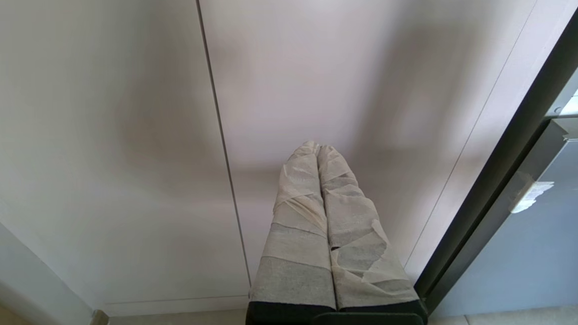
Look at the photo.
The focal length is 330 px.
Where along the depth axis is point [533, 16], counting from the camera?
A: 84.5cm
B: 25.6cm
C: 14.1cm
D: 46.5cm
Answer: D
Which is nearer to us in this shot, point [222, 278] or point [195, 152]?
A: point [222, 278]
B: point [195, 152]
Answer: B
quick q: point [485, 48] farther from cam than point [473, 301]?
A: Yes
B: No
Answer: B
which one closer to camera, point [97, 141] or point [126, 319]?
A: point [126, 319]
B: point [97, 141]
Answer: B
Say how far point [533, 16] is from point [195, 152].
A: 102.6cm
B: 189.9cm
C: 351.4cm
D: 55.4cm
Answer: D
